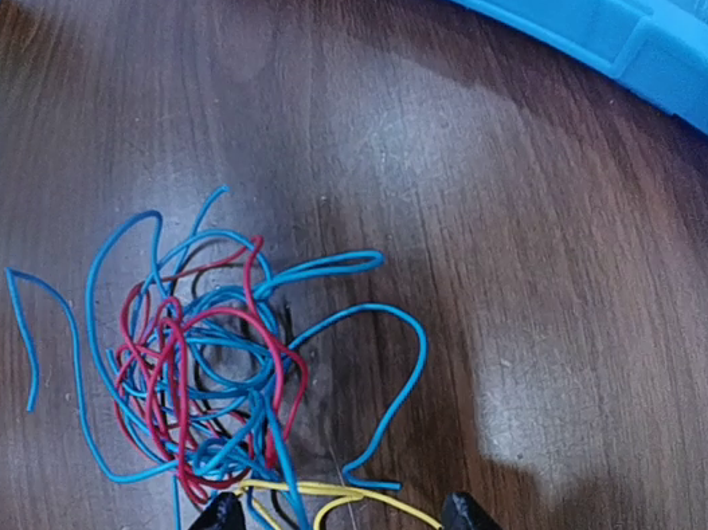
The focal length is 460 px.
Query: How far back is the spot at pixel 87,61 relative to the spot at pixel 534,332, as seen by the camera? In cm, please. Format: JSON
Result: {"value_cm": 8.1}
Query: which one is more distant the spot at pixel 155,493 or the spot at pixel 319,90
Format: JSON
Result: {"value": "spot at pixel 319,90"}
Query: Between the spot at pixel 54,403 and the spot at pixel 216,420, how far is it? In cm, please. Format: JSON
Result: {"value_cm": 8.9}
